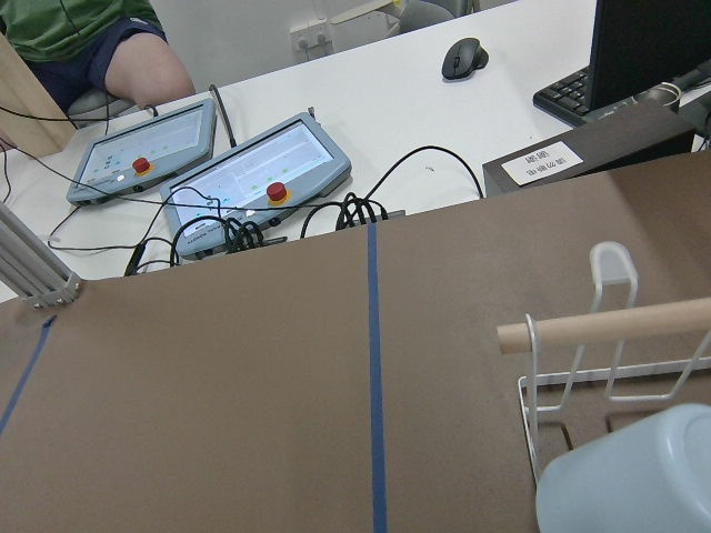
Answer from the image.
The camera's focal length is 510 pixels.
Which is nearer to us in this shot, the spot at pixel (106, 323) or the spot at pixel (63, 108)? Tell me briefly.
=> The spot at pixel (106, 323) sits closer.
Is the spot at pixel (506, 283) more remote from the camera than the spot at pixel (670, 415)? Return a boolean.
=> True
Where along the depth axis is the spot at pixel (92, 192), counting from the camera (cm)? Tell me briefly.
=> Estimated at 96.6 cm.
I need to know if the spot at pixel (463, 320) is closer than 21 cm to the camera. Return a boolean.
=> False
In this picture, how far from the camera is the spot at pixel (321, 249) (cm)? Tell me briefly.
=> It's 56.9 cm away.
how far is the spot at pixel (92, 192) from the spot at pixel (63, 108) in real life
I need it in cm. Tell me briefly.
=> I'd say 69.4 cm.
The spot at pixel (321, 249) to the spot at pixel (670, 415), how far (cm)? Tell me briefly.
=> Somewhere around 40.6 cm.
